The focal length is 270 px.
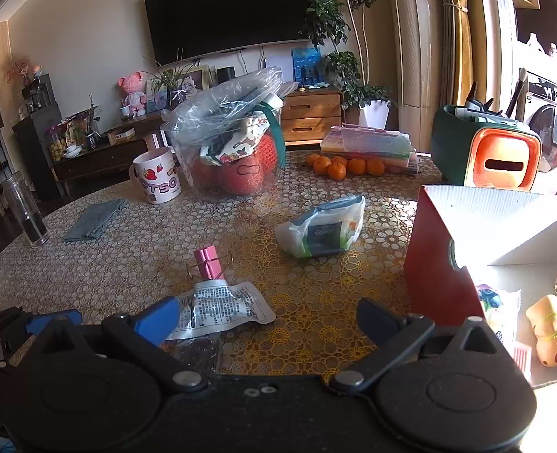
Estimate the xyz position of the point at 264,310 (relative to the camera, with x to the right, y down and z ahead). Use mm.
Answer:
(-14, 86, 273)

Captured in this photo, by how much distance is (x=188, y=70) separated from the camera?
170.9 centimetres

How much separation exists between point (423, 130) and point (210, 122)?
149.8 centimetres

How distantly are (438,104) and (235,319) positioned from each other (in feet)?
5.52

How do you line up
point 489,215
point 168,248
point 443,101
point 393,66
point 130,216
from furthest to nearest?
point 393,66 > point 443,101 > point 130,216 > point 168,248 > point 489,215

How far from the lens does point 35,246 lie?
0.45 meters

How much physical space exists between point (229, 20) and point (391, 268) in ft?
6.18

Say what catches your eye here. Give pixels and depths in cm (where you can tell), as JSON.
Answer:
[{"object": "clip", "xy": [209, 261], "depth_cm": 28.8}, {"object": "mug", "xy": [159, 178], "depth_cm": 48.6}, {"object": "sachet", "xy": [220, 307], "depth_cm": 26.0}, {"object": "clear tub", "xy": [231, 156]}, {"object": "wipes pack", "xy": [321, 229], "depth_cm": 30.9}, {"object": "grey cloth", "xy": [94, 219], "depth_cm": 48.1}]

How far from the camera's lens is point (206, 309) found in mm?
256

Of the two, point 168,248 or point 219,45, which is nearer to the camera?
point 168,248

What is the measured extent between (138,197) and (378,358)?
60.1cm

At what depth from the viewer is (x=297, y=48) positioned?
1615 mm

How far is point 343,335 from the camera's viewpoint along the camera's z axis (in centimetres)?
24.2

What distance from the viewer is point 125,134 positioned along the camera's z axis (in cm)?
174.3

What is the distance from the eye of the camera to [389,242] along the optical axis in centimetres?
34.5

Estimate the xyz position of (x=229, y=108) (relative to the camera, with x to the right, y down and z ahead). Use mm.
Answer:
(-83, -202, 436)

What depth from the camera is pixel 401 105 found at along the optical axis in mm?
1504

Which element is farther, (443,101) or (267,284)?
(443,101)
